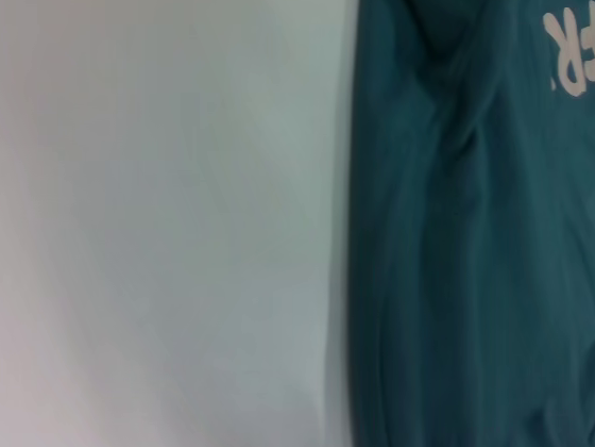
How far does the camera sit from pixel (378, 377)? (Unit: centimetres)
Answer: 22.4 cm, roughly.
How far do you reckon pixel (378, 377) is from pixel (441, 189)? (Unit: centimetres)
Answer: It comes to 8.1 cm.
i need the depth for pixel (235, 337)
(Unit: centimetres)
Answer: Estimated at 19.4 cm.
Is pixel (482, 75) more remote from the camera than pixel (159, 349)? Write 1 for yes and 0 for no.
Answer: 1
what is distance of pixel (232, 270) to the camera
(Unit: centimetres)
Answer: 19.8 cm, roughly.
What distance separates pixel (232, 270) from pixel (20, 183)? (Unit: centimetres)
Answer: Somewhere around 6.5 cm.
